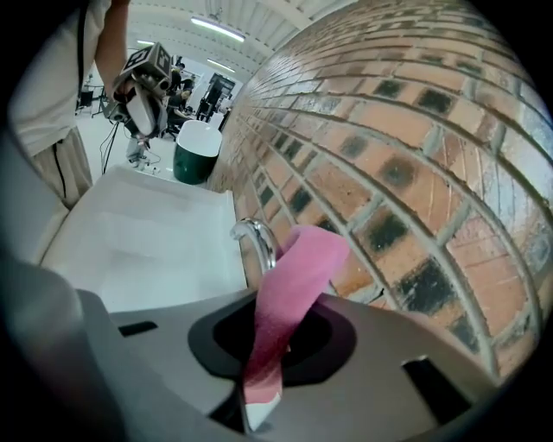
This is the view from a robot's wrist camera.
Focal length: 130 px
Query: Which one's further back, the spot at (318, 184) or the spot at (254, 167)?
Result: the spot at (254, 167)
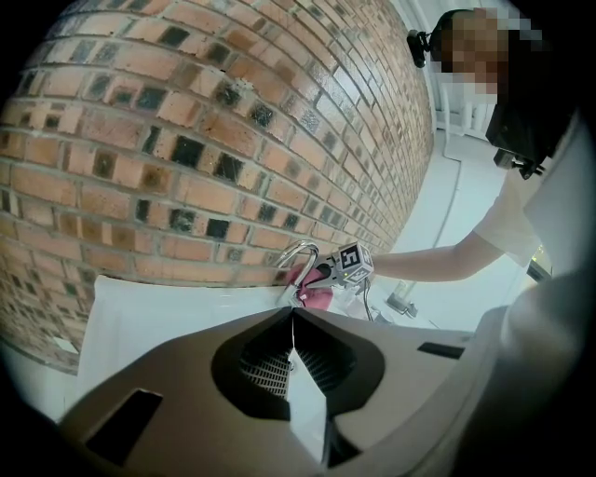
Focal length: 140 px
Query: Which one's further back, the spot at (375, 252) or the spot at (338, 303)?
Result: the spot at (375, 252)
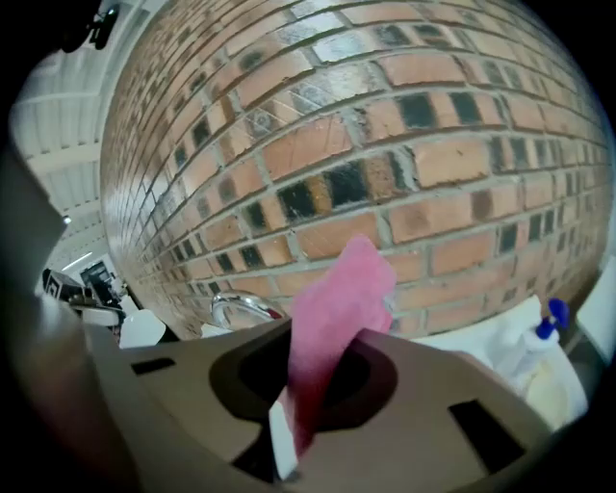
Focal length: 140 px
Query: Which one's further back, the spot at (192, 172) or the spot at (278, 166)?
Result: the spot at (192, 172)
